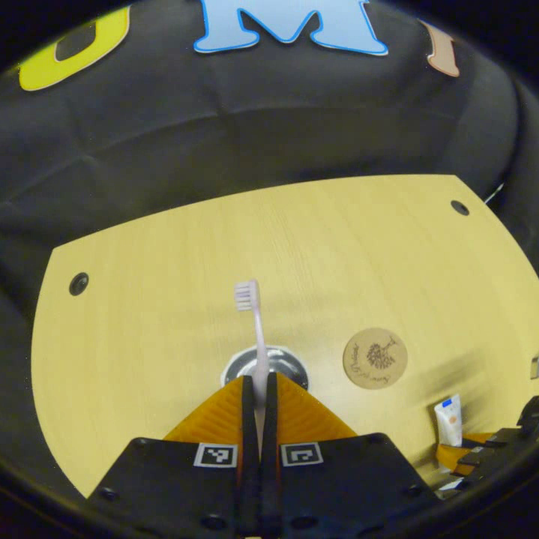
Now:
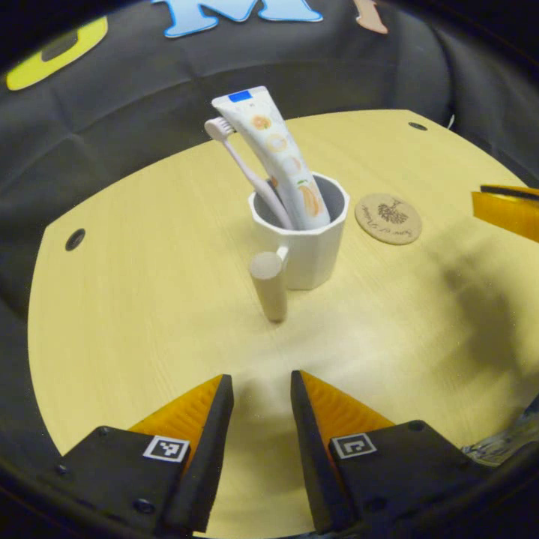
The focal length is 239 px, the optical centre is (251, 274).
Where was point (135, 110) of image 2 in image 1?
[147, 146]
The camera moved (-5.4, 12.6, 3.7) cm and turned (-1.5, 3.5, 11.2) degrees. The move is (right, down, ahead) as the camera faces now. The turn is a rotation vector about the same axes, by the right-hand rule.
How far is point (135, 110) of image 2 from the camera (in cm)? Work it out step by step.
In image 1: (147, 146)
Lens distortion: too large to triangulate
Depth ≈ 34.6 cm
